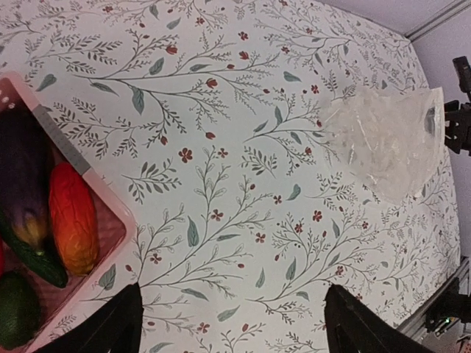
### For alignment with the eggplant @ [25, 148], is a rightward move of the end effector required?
No

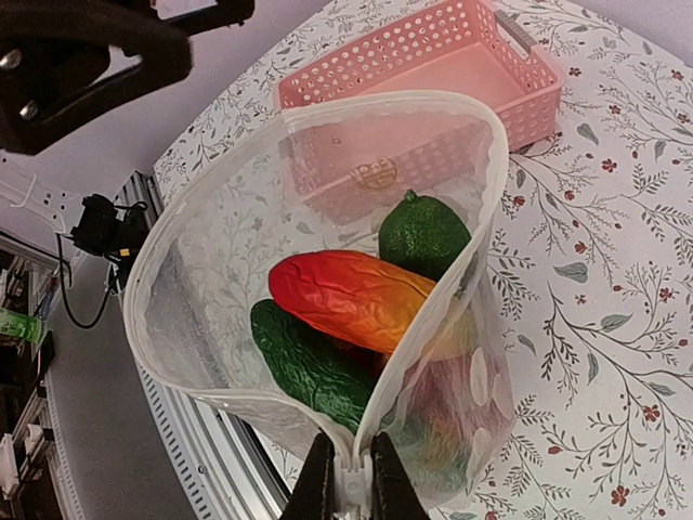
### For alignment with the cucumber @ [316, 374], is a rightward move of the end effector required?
No

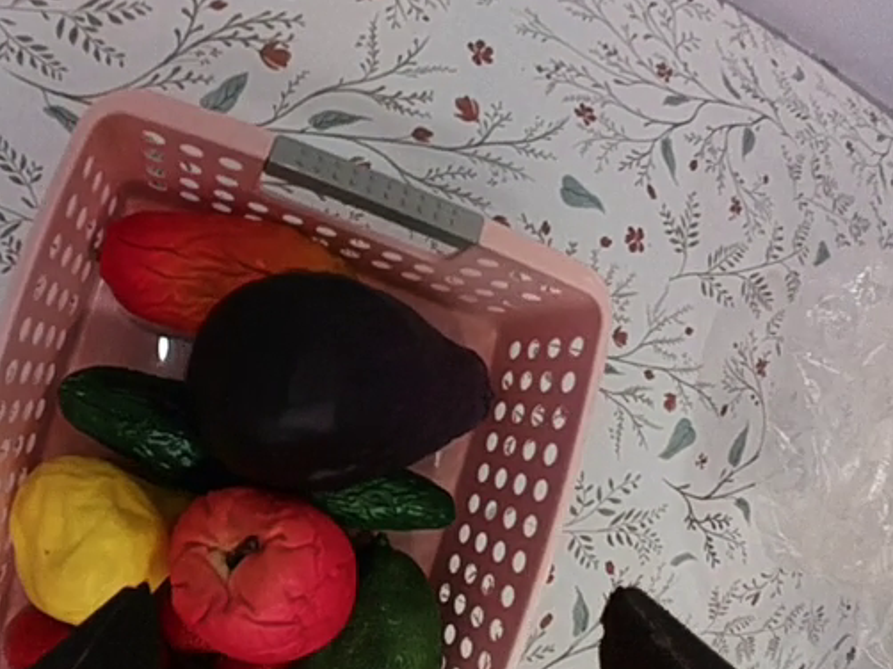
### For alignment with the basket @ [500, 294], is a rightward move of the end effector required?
Yes

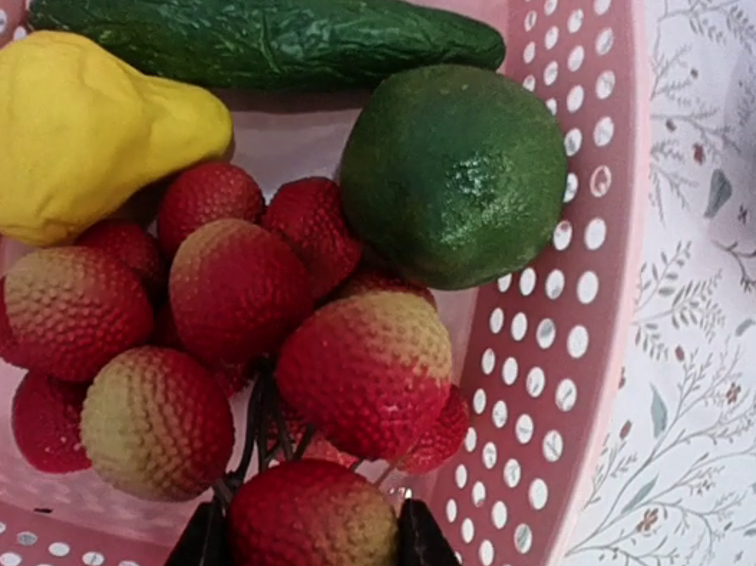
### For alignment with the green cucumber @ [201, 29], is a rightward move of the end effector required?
No

